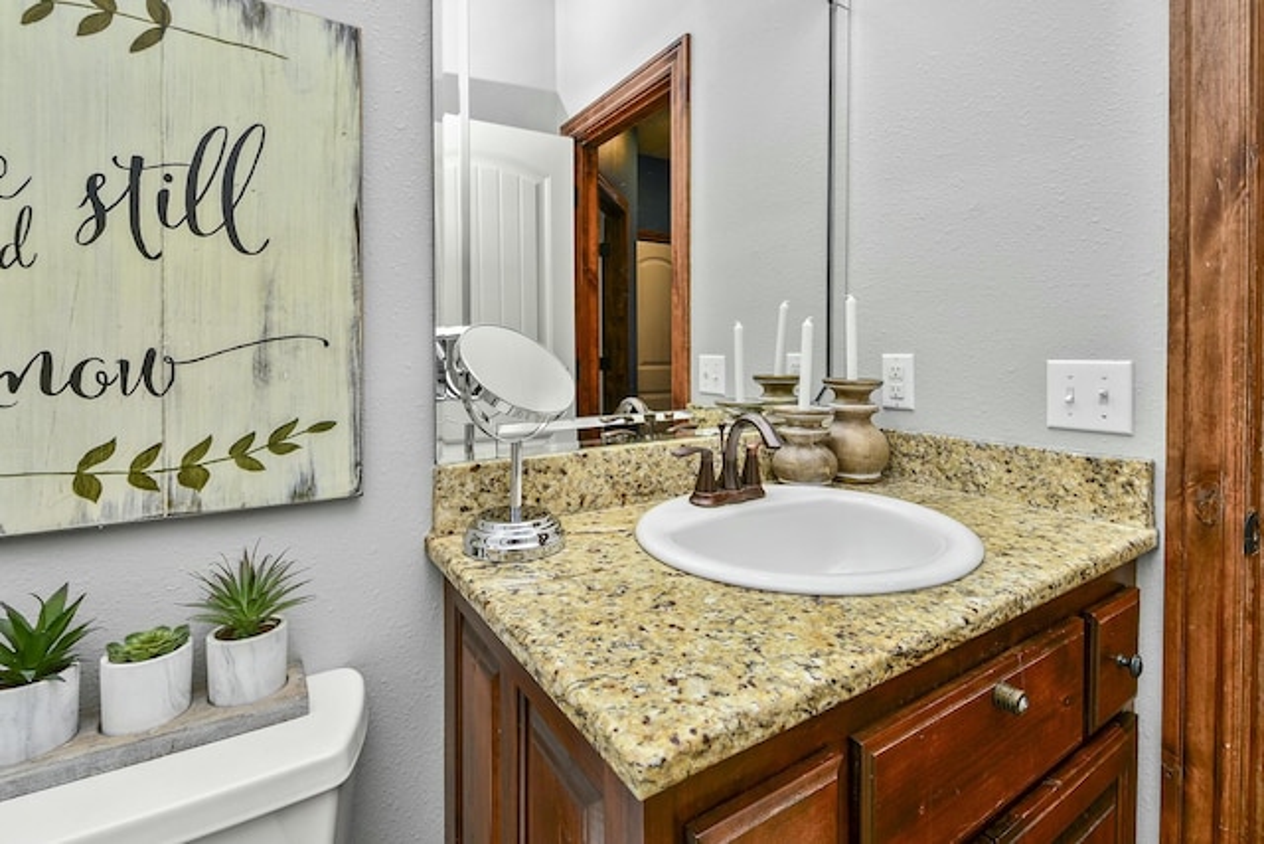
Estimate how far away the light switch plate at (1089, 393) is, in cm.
99.8
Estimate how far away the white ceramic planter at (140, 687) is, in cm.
63.5
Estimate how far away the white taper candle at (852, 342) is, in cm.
127.0
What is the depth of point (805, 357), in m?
1.267
